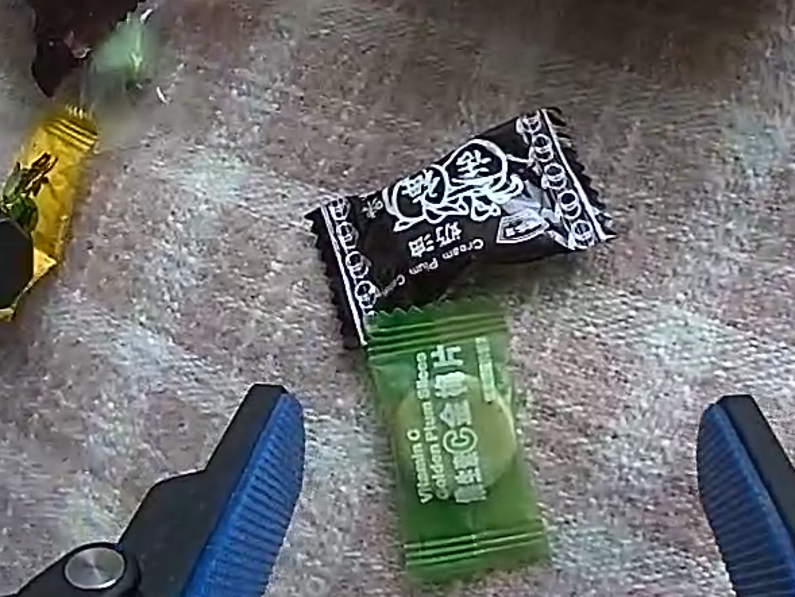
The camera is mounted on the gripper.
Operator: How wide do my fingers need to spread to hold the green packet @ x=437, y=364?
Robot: I'd estimate 2.2 centimeters.
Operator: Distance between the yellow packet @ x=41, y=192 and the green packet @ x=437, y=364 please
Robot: I get 9.1 centimeters.
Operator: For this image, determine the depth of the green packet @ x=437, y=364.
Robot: About 13.9 centimeters.
